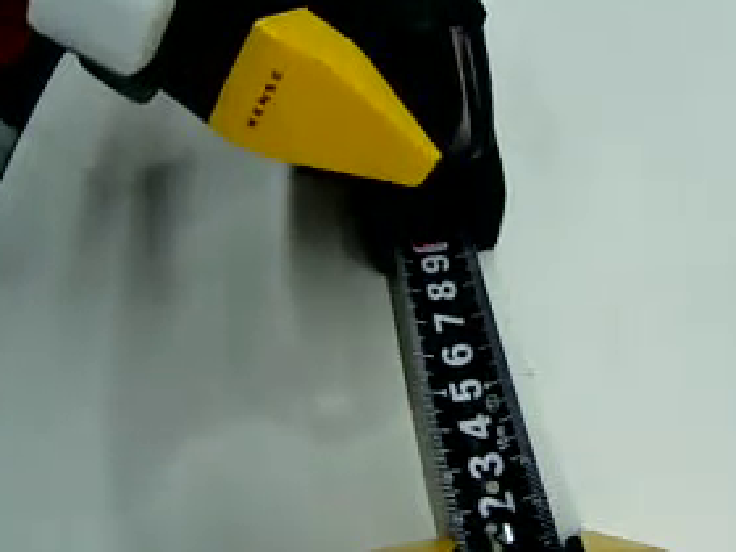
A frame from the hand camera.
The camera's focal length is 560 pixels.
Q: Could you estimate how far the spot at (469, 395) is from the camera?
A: 5.0 inches.
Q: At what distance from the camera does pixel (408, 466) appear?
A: 5.4 inches.
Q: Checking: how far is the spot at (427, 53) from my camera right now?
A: 4.9 inches.
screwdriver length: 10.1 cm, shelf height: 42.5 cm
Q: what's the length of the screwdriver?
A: 10.1 cm
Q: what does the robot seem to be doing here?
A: pulling out a tape measure
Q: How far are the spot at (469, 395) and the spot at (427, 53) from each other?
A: 3.2 inches.
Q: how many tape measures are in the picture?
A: just one
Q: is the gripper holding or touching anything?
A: it seems to be gripping the end of the black measuring tape at the bottom of the view.
